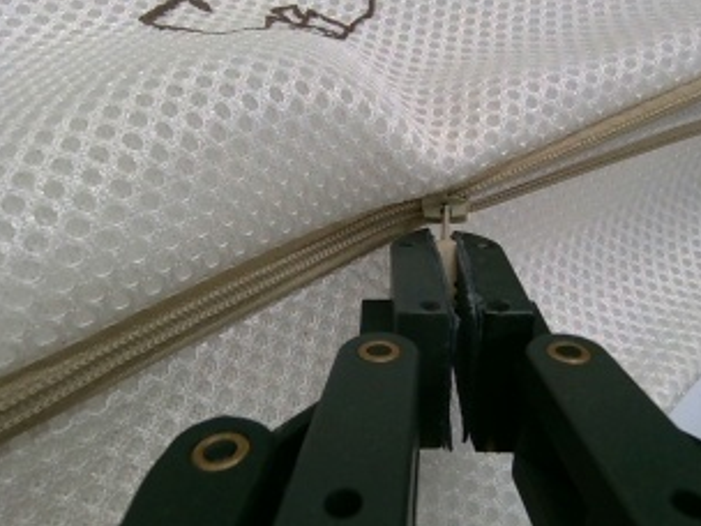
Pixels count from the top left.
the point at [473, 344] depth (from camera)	0.075 metres.
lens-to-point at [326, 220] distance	0.099 metres.
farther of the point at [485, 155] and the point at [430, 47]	The point at [430, 47].
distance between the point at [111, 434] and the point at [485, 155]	0.088 metres.
